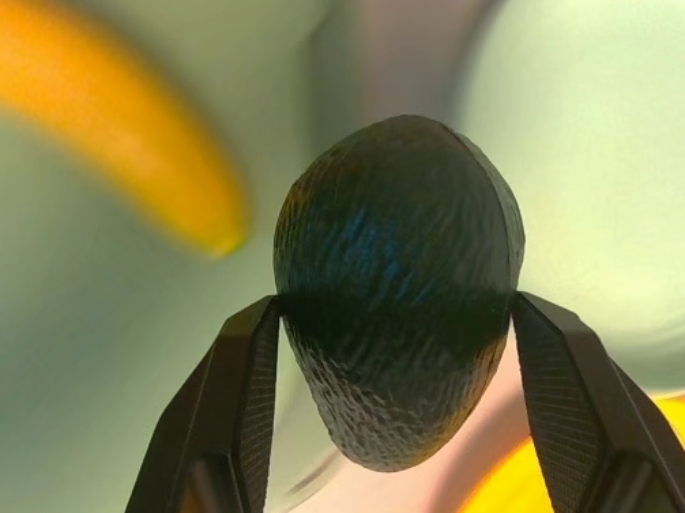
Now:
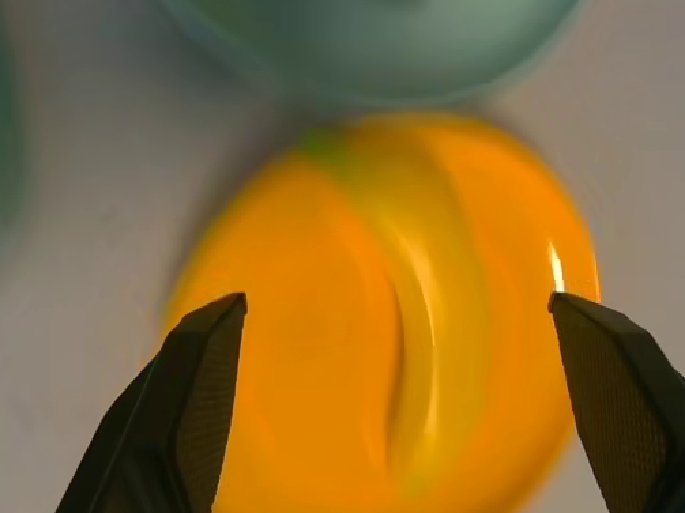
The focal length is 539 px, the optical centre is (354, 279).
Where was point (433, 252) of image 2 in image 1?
hidden
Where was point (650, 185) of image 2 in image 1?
out of view
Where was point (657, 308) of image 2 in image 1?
out of view
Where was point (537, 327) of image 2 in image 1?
out of view
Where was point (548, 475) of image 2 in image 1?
out of view
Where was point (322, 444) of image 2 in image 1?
out of view
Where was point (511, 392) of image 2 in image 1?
out of view
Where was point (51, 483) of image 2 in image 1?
out of view
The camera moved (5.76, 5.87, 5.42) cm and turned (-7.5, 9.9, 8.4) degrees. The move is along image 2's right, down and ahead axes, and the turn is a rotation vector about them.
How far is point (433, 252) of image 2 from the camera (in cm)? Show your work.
Same point in image 1: hidden, so can't triangulate
Depth ≈ 21.8 cm
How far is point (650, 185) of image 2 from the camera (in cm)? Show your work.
Same point in image 1: out of view, so can't triangulate
Depth ≈ 25.8 cm
